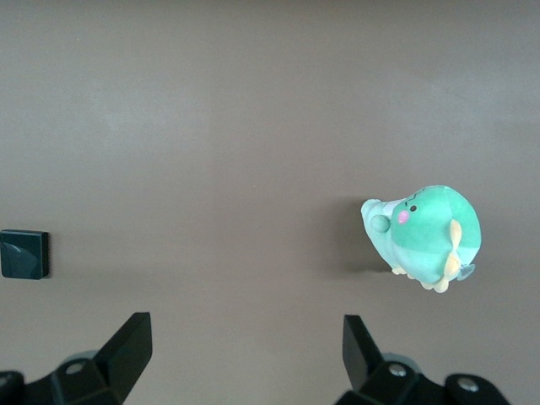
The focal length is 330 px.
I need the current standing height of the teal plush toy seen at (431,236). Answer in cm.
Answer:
18.8 cm
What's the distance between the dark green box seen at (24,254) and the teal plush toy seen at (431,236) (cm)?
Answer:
64.4 cm
